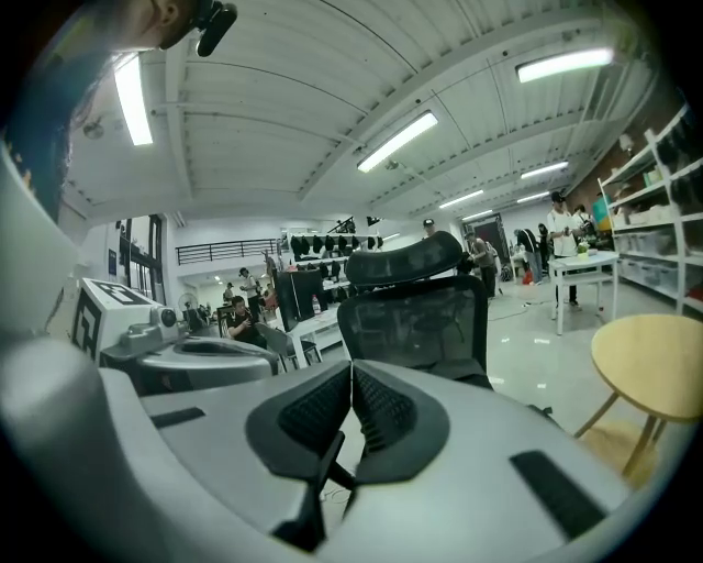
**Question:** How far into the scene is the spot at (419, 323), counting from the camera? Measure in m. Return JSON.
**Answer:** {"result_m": 0.547}

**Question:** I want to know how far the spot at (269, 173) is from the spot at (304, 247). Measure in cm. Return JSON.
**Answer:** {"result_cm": 131.0}

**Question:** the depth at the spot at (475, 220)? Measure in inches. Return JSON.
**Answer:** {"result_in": 159.5}

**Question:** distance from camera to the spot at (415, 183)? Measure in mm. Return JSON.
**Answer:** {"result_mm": 3102}

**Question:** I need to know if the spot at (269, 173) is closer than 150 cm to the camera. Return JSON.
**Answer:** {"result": false}

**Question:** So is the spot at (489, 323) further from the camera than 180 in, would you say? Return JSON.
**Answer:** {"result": false}

